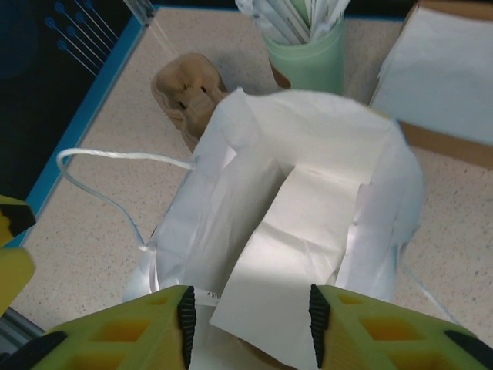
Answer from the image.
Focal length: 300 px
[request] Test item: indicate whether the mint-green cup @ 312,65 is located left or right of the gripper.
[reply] To bring the tool in line with the mint-green cup @ 312,65, nudge it right.
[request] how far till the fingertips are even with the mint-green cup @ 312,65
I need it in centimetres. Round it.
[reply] Looking down the gripper's axis, the fingertips are behind the mint-green cup @ 312,65 by 35 centimetres.
